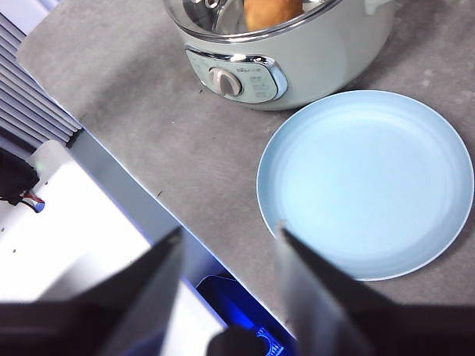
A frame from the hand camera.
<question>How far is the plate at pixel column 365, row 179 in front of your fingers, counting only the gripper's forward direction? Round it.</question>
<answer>22 centimetres from the fingertips.</answer>
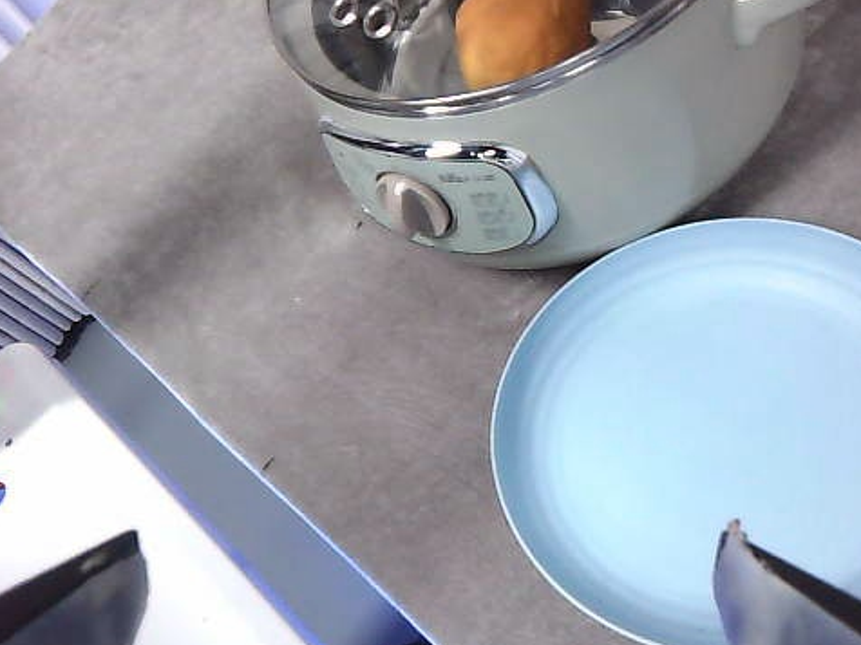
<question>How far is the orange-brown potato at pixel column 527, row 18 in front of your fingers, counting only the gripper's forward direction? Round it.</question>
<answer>30 centimetres from the fingertips.</answer>
